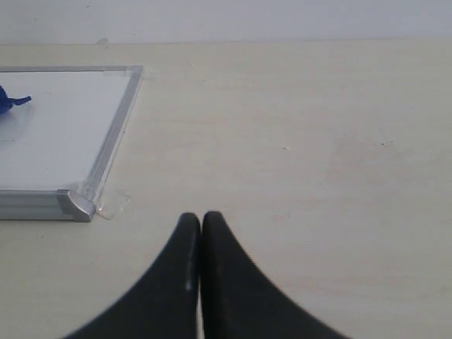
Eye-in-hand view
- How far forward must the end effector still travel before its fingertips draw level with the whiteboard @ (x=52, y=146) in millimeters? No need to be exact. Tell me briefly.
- Around 287 millimeters to go.
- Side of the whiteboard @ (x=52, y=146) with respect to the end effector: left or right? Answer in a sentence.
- I'd say left.
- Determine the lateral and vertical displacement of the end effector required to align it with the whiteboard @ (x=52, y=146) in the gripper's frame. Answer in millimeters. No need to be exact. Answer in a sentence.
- The gripper should go 160 millimeters left and 82 millimeters down.
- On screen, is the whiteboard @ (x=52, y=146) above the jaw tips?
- Yes.
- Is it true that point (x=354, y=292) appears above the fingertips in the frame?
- No.
